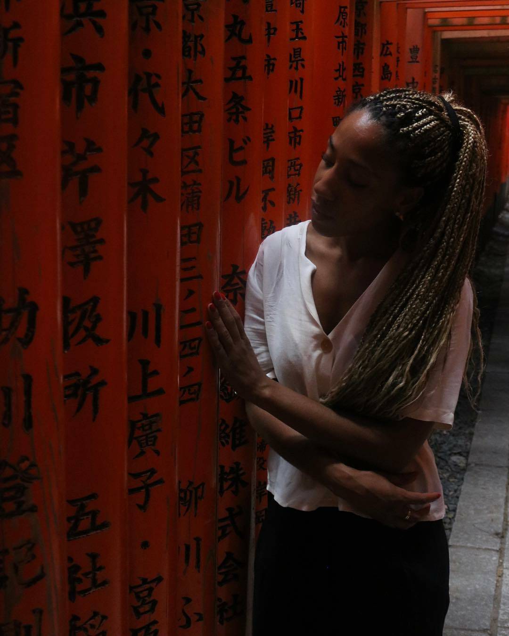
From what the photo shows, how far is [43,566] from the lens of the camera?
1.52 metres

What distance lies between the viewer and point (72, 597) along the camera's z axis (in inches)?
66.7

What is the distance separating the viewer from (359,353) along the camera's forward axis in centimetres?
195

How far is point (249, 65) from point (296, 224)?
1.36 feet

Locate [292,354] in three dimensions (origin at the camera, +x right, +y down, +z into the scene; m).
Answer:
(0.09, 0.09, 2.01)

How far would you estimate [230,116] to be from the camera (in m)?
2.10

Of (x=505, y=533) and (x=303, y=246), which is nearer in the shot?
(x=303, y=246)

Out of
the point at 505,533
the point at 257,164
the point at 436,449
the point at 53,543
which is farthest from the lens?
the point at 436,449

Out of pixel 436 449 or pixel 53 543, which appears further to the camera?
pixel 436 449

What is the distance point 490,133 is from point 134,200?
15.8 meters

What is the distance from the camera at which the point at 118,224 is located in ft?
5.16

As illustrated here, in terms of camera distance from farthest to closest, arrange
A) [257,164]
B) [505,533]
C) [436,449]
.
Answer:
[436,449] → [505,533] → [257,164]

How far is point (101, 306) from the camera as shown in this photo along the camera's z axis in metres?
1.59

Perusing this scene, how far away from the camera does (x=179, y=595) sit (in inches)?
82.7

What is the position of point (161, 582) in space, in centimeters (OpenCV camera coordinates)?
(-21, 59, 191)

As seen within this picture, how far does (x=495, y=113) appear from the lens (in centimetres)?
1772

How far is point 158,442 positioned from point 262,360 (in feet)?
1.19

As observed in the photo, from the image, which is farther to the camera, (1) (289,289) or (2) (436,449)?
(2) (436,449)

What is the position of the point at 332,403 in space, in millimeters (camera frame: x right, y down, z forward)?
(178, 195, 1966)

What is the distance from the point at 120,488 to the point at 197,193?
2.19 ft

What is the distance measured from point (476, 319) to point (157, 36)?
1014mm

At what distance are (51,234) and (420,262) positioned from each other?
35.0 inches

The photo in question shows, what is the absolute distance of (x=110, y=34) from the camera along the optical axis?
4.91ft
